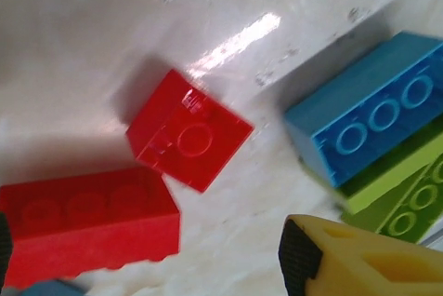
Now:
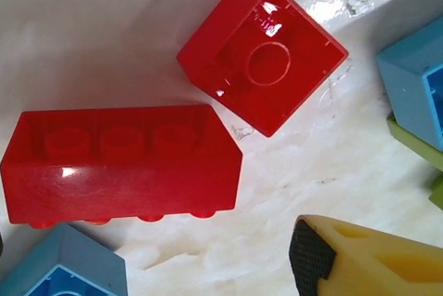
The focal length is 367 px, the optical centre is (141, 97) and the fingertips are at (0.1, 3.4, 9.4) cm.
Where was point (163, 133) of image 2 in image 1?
[119, 195]
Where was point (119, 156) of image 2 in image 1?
[84, 221]
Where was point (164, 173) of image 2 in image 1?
[122, 232]
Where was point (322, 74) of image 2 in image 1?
[237, 143]
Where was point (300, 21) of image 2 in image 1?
[216, 108]
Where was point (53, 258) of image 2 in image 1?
out of view
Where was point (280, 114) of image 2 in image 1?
[208, 175]
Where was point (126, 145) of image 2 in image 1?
[89, 209]
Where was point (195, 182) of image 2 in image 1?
[146, 238]
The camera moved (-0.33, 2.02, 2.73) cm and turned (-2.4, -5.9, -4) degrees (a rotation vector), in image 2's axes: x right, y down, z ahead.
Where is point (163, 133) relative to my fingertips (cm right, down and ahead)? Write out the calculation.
Match in image 1: (119, 195)
Lens distortion: small
Without the rotation = (119, 195) rotated by (2.4, 5.9, 4) degrees = (151, 178)
Shift in y = 178 − 133 = 45 px
Pixels from centre = 178 − 97 = 81 px
Depth = (focal length × move down − pixels from centre × move ahead) ÷ shift = (367 × 2.02 − 81 × 2.73) ÷ 45 = (741.34 − 221.13) ÷ 45 = 520.21 ÷ 45 = 11.6 cm
Right of the camera = (x − centre x) × depth ÷ focal length = (163 − 141) × 11.6 ÷ 367 = 0.7 cm
Down from the camera = (y − centre y) × depth ÷ focal length = (133 − 97) × 11.6 ÷ 367 = 1.1 cm
From the fingertips = (right, down, depth) − fingertips = (0.7, 1.1, 11.6) − (0.1, 3.4, 9.4) = (0.6, -2.3, 2.2) cm
Would the fingertips close on that exact spot? no
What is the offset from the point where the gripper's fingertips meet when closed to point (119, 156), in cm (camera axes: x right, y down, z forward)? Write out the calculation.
Match in image 1: (84, 221)
Lens distortion: small
Without the rotation = (84, 221) rotated by (2.4, 5.9, 4) degrees = (115, 200)
Shift in y = 200 − 156 = 44 px
Pixels from centre = 200 − 97 = 103 px
Depth = (focal length × move down − pixels from centre × move ahead) ÷ shift = (367 × 2.02 − 103 × 2.73) ÷ 44 = (741.34 − 281.19) ÷ 44 = 460.15 ÷ 44 = 10.5 cm
Right of the camera = (x − centre x) × depth ÷ focal length = (119 − 141) × 10.5 ÷ 367 = -0.6 cm
Down from the camera = (y − centre y) × depth ÷ focal length = (156 − 97) × 10.5 ÷ 367 = 1.7 cm
From the fingertips = (right, down, depth) − fingertips = (-0.6, 1.7, 10.5) − (0.1, 3.4, 9.4) = (-0.7, -1.7, 1.1) cm
Would the fingertips close on that exact spot? no
